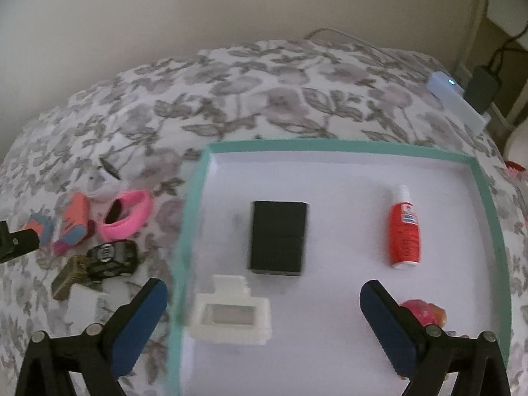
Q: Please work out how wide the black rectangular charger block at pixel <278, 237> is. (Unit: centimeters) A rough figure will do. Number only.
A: 4
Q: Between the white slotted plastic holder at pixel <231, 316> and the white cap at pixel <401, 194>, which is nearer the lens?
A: white slotted plastic holder
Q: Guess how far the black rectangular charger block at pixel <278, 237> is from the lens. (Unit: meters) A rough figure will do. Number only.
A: 0.16
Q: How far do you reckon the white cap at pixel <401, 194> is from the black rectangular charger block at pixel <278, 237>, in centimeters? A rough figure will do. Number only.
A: 11
